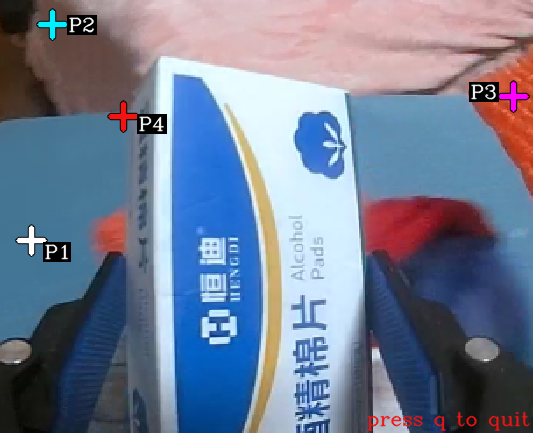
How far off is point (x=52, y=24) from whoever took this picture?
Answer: 115.4 cm
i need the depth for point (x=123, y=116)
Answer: 45.4 cm
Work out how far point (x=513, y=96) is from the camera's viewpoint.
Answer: 17.6 cm
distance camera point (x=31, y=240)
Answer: 31.9 cm
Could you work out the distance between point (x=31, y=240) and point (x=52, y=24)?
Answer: 109.6 cm
